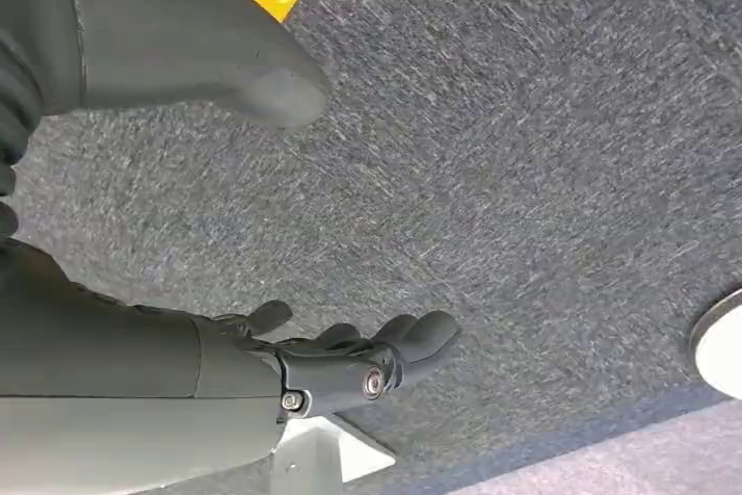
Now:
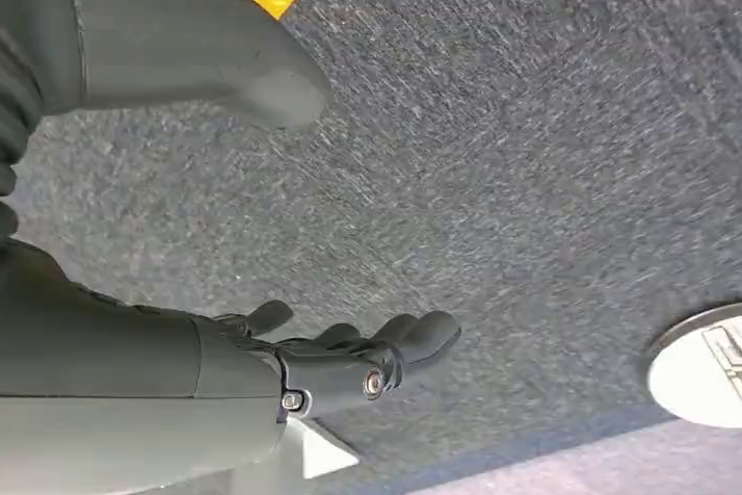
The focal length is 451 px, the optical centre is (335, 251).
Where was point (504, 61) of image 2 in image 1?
[519, 39]
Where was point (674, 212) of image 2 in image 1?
[711, 181]
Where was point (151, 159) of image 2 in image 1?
[168, 170]
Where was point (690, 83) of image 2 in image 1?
[720, 42]
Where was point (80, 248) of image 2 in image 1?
[105, 263]
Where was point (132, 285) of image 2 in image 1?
[157, 297]
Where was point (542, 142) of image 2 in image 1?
[565, 119]
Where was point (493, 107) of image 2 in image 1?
[510, 87]
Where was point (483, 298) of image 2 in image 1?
[513, 286]
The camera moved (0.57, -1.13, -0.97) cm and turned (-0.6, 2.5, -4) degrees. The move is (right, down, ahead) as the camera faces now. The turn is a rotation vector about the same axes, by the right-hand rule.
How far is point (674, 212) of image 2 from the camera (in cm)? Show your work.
In image 1: (711, 181)
Lens distortion: small
Without the rotation = (711, 181) rotated by (0.6, -2.5, 4) degrees = (683, 204)
Parallax in x = 683 − 674 = 9 px, too small to triangulate
Depth by eye ≈ 63.8 cm
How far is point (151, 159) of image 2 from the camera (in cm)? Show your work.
In image 1: (168, 170)
Lens distortion: small
Without the rotation = (168, 170) rotated by (0.6, -2.5, 4) degrees = (151, 151)
Parallax in y = 151 − 159 = -8 px, too small to triangulate
Depth by eye ≈ 74.3 cm
